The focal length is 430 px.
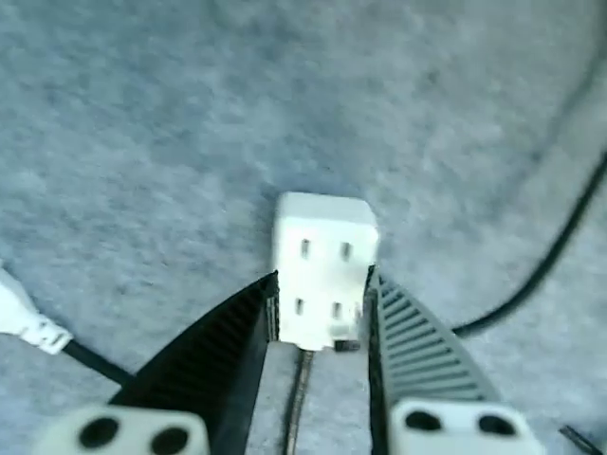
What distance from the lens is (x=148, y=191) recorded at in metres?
0.141

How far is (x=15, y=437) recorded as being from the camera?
18.4cm

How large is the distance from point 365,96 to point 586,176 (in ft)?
0.259

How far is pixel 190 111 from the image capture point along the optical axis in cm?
13.1

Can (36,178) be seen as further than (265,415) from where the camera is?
No

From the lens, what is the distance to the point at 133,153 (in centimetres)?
13.6

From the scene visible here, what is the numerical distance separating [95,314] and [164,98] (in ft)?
0.278

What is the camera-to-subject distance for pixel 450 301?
160mm

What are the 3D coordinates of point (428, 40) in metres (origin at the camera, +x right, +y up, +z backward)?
(0.036, 0.055, -0.125)

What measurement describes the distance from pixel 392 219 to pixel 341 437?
103 mm

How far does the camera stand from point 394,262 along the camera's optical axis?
6.02 inches

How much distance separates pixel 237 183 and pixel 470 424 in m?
0.096

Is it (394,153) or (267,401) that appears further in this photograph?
(267,401)

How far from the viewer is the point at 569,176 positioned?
14.2 cm

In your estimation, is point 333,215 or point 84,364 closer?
point 333,215

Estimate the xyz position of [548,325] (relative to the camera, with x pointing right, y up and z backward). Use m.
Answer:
(0.094, -0.037, -0.165)

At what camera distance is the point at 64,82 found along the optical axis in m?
0.127
